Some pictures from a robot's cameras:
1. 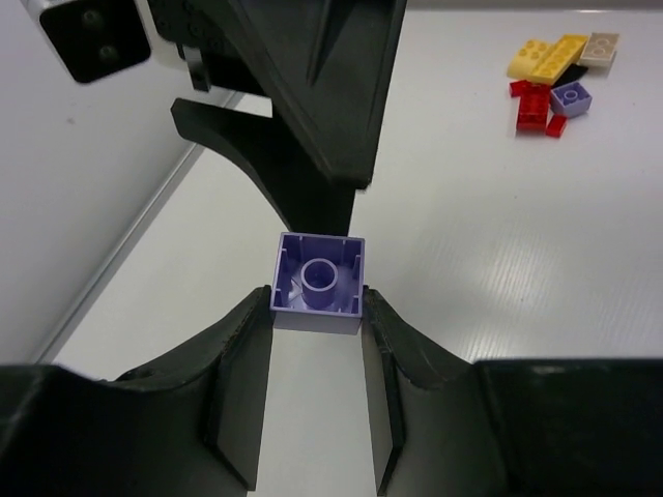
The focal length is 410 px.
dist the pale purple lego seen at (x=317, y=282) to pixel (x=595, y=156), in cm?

about 41.5 cm

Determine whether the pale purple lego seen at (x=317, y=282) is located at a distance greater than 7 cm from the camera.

yes

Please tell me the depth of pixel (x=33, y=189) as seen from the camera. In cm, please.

about 52.4 cm

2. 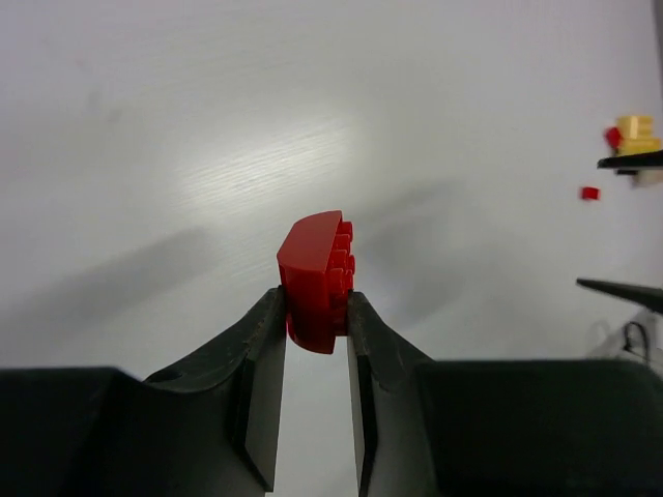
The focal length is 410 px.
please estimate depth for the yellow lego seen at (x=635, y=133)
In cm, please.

about 56.9 cm

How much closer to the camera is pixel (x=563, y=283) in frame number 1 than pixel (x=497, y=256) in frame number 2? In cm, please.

10.1 cm

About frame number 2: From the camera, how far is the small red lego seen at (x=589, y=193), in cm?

about 54.3 cm

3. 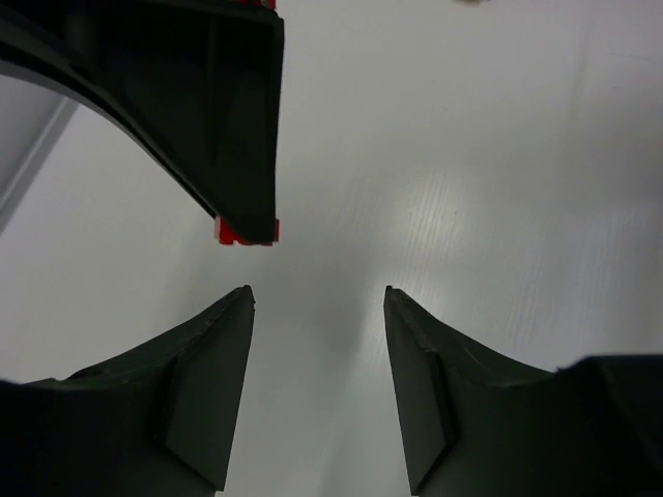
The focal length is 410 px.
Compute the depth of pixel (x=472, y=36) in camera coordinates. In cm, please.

about 45.3 cm

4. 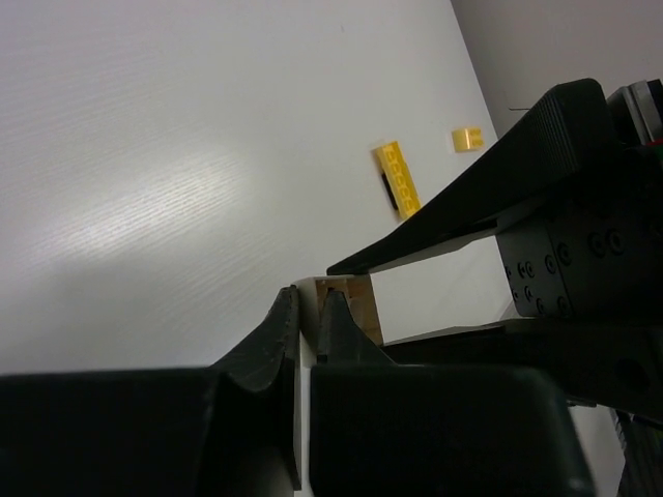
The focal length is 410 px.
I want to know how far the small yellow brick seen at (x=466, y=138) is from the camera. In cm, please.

about 60.1 cm

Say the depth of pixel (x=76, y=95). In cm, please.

about 29.1 cm

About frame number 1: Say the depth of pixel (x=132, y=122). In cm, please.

about 61.5 cm

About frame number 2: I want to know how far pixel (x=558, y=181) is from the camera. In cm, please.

about 52.5 cm

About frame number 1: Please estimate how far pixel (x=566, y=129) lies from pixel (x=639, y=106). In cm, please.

about 7.9 cm

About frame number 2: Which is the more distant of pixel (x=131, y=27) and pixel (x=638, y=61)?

pixel (x=638, y=61)

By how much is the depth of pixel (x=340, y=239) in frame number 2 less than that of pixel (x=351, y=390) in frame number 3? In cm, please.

19.0 cm

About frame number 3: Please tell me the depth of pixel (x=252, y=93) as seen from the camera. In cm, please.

about 14.8 cm

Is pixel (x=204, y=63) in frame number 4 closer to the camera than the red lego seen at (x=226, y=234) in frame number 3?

no

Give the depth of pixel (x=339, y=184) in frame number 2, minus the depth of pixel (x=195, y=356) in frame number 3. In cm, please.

28.1 cm

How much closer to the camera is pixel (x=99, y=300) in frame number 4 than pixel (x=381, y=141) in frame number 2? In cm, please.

10.2 cm

